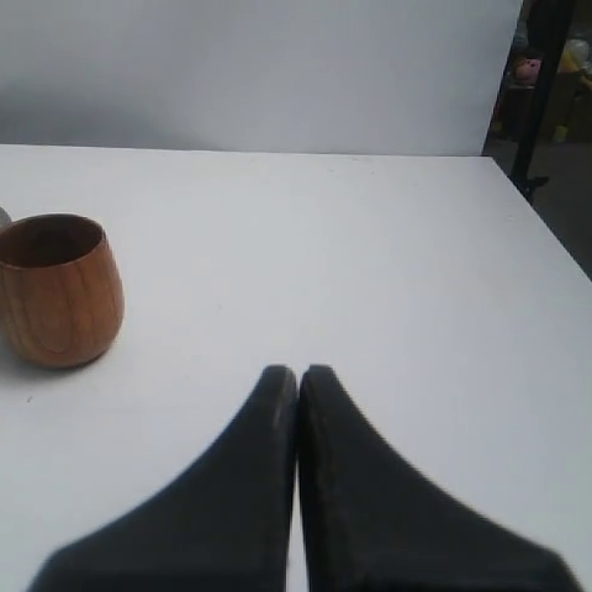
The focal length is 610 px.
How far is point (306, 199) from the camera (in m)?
0.601
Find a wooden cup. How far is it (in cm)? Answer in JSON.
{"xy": [56, 289], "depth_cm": 33.7}
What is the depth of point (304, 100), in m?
0.681
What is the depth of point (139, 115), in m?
0.701
